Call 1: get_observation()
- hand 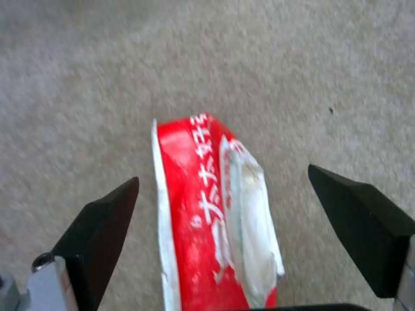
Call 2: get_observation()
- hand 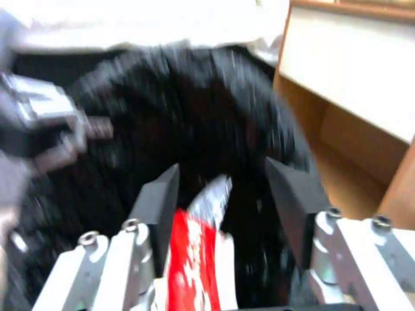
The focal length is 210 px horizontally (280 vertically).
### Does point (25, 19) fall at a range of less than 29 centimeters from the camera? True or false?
False.

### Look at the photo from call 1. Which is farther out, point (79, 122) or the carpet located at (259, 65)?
That's the carpet located at (259, 65).

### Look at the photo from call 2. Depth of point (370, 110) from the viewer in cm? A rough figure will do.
Somewhere near 45 centimeters.

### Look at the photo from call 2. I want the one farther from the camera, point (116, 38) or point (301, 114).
Point (301, 114) is more distant.

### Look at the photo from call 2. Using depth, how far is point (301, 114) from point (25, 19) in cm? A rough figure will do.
~79 centimeters

